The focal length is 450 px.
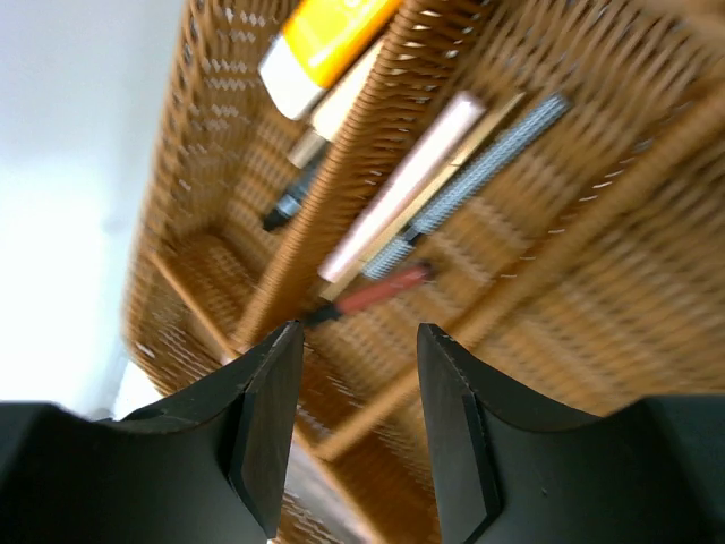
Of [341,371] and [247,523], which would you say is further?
[341,371]

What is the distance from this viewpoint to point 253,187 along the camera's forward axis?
0.29 meters

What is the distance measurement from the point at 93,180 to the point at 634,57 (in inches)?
13.34

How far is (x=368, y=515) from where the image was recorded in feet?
0.83

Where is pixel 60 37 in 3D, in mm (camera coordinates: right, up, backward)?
(-160, 125, -237)

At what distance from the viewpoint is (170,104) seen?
0.23 m

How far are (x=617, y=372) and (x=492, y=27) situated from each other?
155 mm

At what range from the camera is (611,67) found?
160 millimetres

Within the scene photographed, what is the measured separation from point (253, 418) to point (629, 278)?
0.16m

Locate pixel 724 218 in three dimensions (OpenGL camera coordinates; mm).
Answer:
(128, 18, -154)

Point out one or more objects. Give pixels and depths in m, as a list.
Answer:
- silver stick (480, 168): 0.193 m
- red pencil (381, 289): 0.244 m
- pale pink pencil (402, 187): 0.210 m
- orange tube (329, 41): 0.201 m

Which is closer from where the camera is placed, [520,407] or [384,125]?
[520,407]

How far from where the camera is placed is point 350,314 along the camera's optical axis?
281 millimetres

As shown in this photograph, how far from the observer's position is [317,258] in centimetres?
25.1

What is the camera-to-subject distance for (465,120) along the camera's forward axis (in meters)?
0.18

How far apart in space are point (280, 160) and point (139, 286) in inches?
5.96

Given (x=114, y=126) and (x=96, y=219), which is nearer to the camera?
(x=114, y=126)

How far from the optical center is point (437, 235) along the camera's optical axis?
8.94 inches
